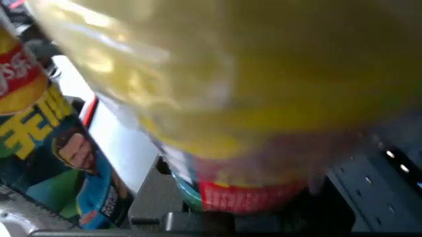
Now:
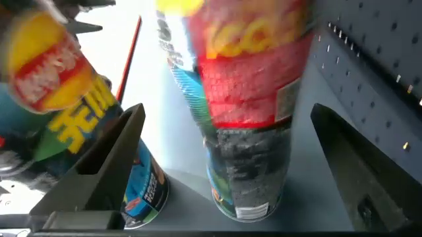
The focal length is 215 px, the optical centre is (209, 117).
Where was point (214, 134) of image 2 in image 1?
moved
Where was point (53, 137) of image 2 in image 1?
[0, 143]
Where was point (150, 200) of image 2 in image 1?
[108, 214]
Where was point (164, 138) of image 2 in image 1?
[131, 154]
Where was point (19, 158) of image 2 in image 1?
out of view
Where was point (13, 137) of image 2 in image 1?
out of view
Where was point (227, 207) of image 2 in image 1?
hidden
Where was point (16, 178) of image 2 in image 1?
out of view
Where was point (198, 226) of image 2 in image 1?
out of view
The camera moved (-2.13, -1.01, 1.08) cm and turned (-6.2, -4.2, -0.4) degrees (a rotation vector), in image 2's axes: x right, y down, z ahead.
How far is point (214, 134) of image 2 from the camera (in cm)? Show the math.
Match in image 1: it moved, so can't triangulate
Estimated depth: about 8.4 cm
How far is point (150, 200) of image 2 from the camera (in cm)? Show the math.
Match in image 1: (108, 214)
Lens distortion: small
Corrected for the turn = (108, 214) rotated by (6.2, 4.2, 0.4) degrees = (130, 184)
Shift in x = 130 - 150 = -20 px
Pixels from centre = 130 - 209 = -79 px
Depth = (focal length * move right - pixels from centre * move ahead) / shift = (215 * (-2.13) - (-79) * 1.08) / (-20) = (-457.95 - (-85.32)) / (-20) = -372.63 / (-20) = 18.6 cm
